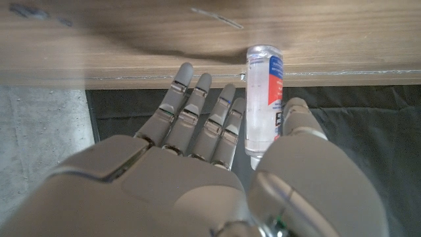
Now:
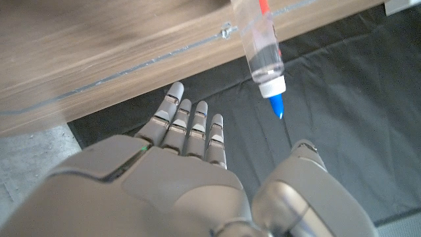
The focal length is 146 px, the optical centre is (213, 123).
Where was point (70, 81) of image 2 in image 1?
[93, 74]
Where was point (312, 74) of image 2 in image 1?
[325, 129]
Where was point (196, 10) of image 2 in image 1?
[217, 62]
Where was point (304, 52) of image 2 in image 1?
[323, 105]
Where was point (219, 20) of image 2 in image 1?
[239, 69]
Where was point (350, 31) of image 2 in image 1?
[378, 101]
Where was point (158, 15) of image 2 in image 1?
[179, 59]
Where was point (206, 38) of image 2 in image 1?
[225, 74]
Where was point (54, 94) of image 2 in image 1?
[77, 76]
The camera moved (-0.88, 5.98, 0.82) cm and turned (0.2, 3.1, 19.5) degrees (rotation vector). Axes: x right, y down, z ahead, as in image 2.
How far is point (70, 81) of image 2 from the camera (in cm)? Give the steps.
Same point in image 1: (93, 74)
Lens distortion: small
Without the rotation = (93, 74) rotated by (-0.2, -3.1, -19.5) degrees = (69, 118)
Parallax in y = 118 − 81 = 37 px
Pixels from centre = 118 − 123 = -5 px
Depth = (focal length × move down − pixels from centre × move ahead) ÷ parallax = (146 × 5.98 − (-5) × 0.82) ÷ 37 = (873.08 − (-4.1)) ÷ 37 = 877.18 ÷ 37 = 23.7 cm
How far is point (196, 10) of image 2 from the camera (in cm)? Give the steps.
Same point in image 1: (217, 62)
Lens distortion: small, but non-square pixels can throw off triangulation
Depth ≈ 18.0 cm
